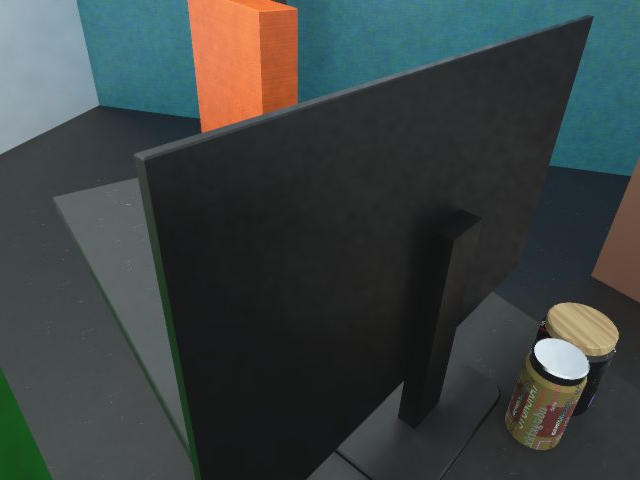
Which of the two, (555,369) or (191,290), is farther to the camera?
(555,369)

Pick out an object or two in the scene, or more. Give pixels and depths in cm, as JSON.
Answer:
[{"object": "jar", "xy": [546, 393], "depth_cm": 53.3}, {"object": "monitor", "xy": [352, 260], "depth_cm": 37.6}]

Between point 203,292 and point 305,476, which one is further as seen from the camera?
point 305,476

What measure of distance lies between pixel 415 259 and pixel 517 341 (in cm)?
36.4

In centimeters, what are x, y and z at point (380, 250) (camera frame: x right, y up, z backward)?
(4.9, -0.8, -40.4)

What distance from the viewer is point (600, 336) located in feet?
1.875

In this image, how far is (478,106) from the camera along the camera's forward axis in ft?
1.431

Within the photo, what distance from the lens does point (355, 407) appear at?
49.6 centimetres

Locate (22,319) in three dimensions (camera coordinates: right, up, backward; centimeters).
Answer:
(-115.3, -30.8, -199.0)

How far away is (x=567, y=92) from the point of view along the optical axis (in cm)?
61.5

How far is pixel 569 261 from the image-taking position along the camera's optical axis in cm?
241.4

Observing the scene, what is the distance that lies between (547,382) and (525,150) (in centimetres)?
26.2

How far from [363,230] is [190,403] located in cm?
16.6

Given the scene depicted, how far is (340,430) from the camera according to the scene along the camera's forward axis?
19.32 inches

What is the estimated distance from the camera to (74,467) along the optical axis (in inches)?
58.29

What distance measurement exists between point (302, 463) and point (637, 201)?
2.102 metres

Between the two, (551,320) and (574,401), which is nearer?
(574,401)

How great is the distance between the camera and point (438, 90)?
0.373 metres
